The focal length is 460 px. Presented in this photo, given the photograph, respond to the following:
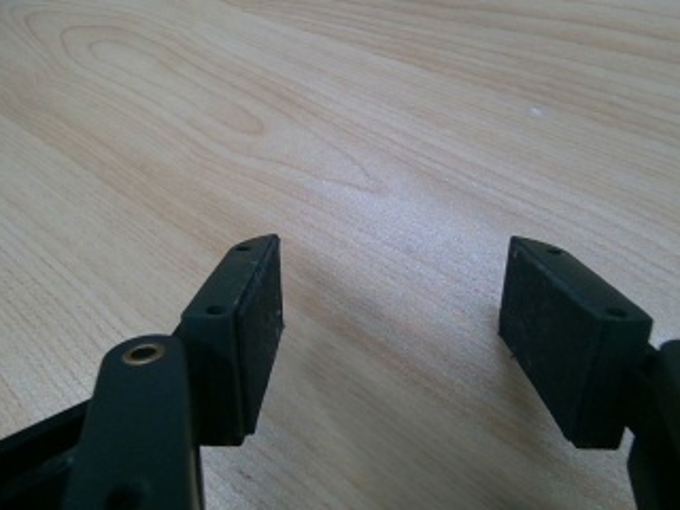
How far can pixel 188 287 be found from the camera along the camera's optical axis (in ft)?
0.427

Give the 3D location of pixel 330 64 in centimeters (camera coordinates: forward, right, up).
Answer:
(16.4, -0.3, 6.8)

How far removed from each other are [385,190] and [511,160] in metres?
0.037

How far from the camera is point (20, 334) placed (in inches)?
5.24

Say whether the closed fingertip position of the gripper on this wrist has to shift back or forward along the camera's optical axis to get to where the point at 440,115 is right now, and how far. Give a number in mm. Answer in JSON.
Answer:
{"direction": "forward", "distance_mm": 31}

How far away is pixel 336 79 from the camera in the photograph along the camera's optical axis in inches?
6.31

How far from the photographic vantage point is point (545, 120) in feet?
0.444

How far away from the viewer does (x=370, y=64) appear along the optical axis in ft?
0.527

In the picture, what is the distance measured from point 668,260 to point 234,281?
0.333 feet

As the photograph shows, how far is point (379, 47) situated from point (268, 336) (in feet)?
0.395

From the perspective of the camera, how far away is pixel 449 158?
135mm

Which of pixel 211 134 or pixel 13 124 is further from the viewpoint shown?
pixel 13 124

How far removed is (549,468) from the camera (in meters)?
0.092

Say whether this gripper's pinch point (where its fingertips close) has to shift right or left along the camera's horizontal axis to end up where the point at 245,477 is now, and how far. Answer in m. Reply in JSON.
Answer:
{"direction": "left", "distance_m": 0.033}

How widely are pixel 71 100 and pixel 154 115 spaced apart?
0.134ft

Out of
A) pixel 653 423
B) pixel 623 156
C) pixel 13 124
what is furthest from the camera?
pixel 13 124

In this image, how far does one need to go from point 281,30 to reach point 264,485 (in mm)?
158

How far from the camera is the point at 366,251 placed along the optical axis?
0.411 ft

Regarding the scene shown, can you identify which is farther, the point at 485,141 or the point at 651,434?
the point at 485,141

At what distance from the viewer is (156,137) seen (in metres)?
0.163

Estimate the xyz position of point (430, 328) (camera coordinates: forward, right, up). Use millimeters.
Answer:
(112, 22, -18)

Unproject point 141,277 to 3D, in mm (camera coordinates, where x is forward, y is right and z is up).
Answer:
(135, -57, -6)

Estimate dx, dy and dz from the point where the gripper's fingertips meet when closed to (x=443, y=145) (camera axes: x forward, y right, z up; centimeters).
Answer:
(2.6, 1.9, 3.9)

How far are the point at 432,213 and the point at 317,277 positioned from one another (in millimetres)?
36

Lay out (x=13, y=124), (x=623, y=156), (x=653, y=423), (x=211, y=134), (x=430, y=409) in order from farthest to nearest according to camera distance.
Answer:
(x=13, y=124) → (x=211, y=134) → (x=623, y=156) → (x=430, y=409) → (x=653, y=423)

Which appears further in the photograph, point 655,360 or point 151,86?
point 151,86

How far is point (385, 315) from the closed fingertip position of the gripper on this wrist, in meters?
0.009
